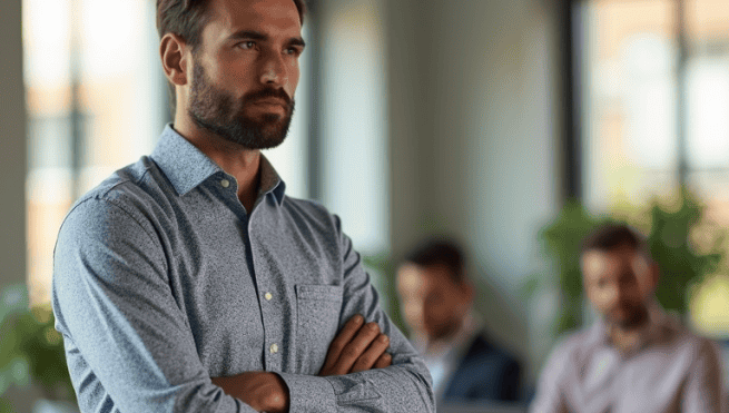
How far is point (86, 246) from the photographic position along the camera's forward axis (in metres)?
1.73

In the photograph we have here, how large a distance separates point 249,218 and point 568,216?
3771 mm

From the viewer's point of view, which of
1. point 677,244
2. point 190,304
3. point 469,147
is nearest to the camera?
point 190,304

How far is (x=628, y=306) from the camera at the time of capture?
394cm

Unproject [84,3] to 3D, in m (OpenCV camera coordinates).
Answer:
(-1.24, -0.89, 5.22)

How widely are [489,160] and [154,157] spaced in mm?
4391

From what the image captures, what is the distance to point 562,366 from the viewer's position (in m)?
4.16

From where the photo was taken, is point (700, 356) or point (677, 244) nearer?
point (700, 356)

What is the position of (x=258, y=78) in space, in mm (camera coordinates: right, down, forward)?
(-166, -201, 1859)

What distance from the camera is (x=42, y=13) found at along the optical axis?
503 centimetres

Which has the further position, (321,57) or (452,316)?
(321,57)

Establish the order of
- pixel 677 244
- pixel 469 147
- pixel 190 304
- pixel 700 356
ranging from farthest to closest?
pixel 469 147 → pixel 677 244 → pixel 700 356 → pixel 190 304

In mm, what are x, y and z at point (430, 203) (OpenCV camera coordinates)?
(355, -18, 6377)

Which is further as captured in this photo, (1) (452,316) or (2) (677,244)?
(2) (677,244)

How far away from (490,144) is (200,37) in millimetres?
4410

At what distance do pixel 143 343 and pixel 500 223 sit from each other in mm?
4613

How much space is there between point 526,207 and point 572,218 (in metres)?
0.61

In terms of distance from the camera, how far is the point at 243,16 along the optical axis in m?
1.87

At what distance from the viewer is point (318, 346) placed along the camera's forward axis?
1.96 meters

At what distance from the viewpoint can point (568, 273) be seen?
5470 mm

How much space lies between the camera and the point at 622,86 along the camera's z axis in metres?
6.25

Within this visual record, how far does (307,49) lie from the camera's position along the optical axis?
6126 mm

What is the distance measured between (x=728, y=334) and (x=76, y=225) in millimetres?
4659
